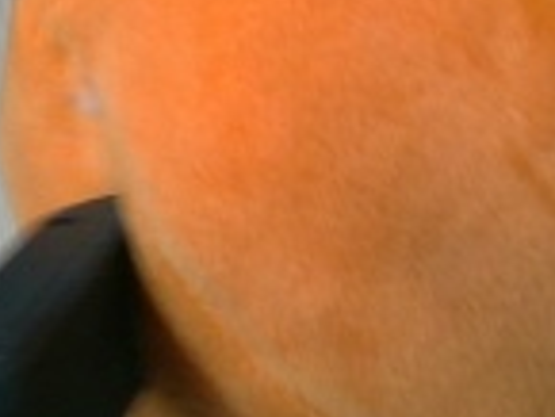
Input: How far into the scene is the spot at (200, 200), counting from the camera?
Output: Around 0.078 meters
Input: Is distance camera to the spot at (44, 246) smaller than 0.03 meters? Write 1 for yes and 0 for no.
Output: 0
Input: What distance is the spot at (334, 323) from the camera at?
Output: Around 0.075 meters
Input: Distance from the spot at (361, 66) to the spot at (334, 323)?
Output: Around 0.023 meters
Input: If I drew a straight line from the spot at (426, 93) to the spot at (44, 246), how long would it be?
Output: Around 0.038 meters
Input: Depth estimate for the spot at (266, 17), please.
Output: Around 0.086 meters
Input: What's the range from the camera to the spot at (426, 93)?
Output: Around 0.073 meters
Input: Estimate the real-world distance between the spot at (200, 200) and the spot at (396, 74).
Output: Around 0.021 meters
